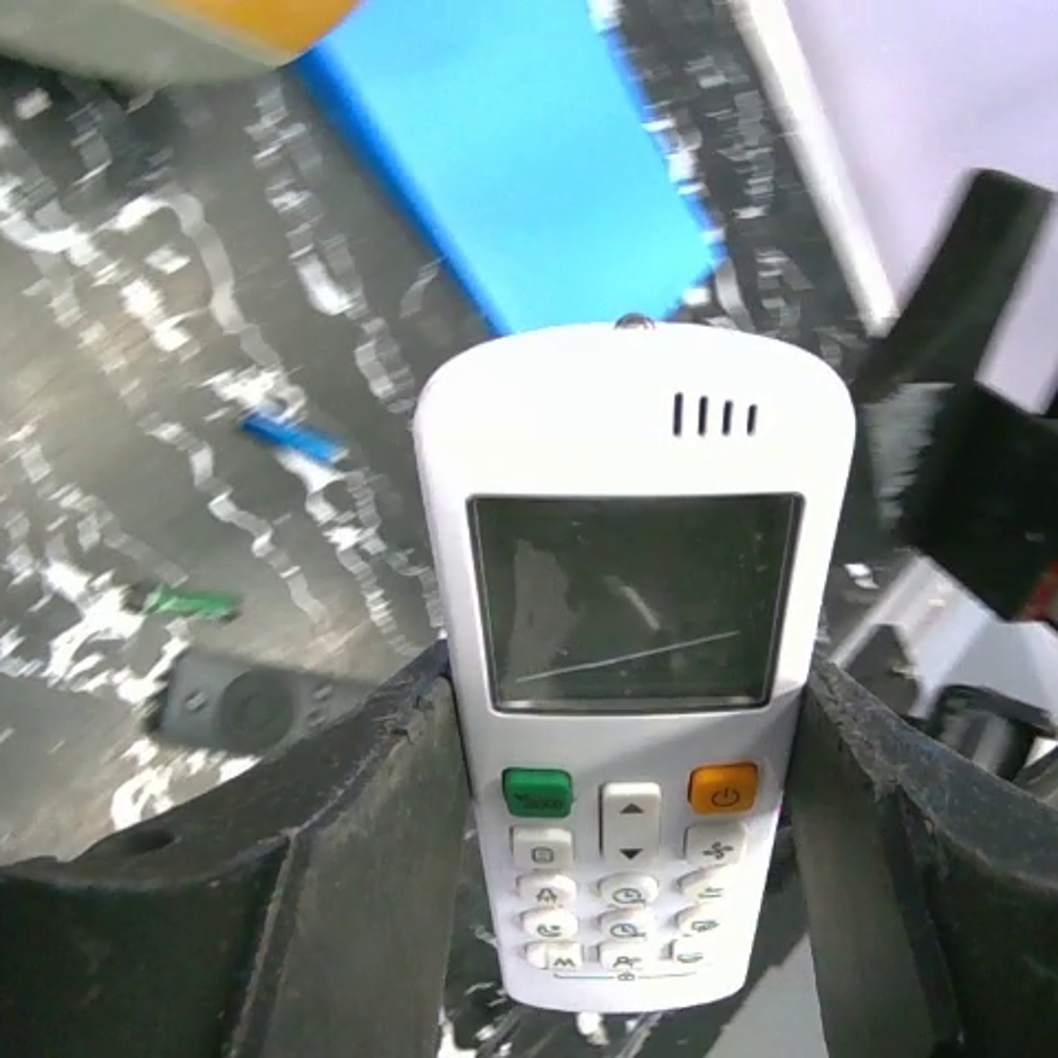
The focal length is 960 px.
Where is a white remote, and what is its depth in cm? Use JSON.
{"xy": [631, 450], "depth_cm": 10.1}
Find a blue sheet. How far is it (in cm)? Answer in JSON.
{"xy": [477, 89], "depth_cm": 45.4}
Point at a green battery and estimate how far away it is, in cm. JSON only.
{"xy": [157, 600], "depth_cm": 37.4}
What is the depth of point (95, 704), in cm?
36.1
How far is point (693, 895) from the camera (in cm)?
15.0
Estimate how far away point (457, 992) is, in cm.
45.8
